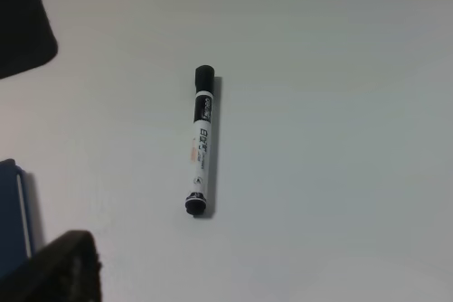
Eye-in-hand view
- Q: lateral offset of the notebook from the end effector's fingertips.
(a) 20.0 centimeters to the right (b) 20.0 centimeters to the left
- b
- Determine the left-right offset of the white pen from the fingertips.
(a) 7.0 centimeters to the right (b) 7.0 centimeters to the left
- b
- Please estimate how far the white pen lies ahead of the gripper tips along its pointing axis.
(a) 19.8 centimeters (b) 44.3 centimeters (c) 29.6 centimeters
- c
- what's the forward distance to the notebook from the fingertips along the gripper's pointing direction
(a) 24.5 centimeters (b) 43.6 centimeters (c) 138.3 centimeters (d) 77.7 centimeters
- a
